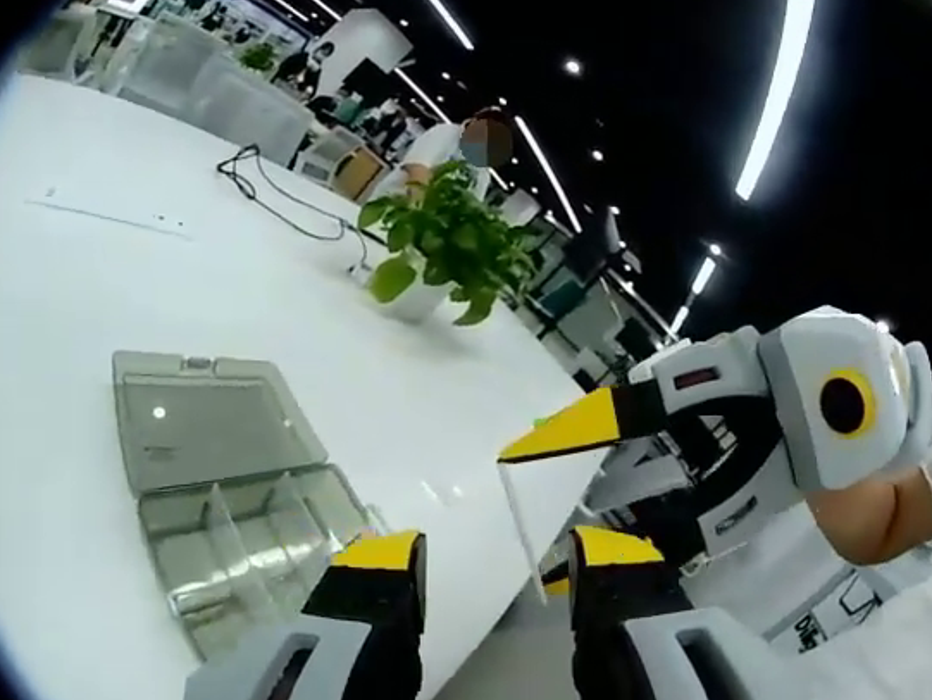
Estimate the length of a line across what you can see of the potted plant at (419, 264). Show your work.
True size ≈ 26.5 cm
Endpoints: (371, 289), (504, 222)
Size in the image = √((504 - 371)² + (289 - 222)²) = 149 px
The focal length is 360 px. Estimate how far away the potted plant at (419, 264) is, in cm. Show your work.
Distance from the camera = focal length · true size / size in the image = 360 · 26.5 / 149 = 64.0 cm
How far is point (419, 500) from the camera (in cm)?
35.8
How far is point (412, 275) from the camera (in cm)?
60.3
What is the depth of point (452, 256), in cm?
61.1
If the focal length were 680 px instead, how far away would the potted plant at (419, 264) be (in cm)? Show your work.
Distance from the camera = focal length · true size / size in the image = 680 · 26.5 / 149 = 120.9 cm
